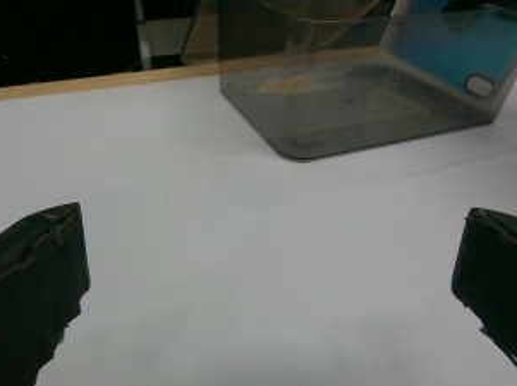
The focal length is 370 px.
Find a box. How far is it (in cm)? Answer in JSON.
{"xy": [378, 95], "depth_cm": 26.8}
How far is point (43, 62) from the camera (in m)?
1.512
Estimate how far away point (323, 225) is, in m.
0.228
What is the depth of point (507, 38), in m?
0.282
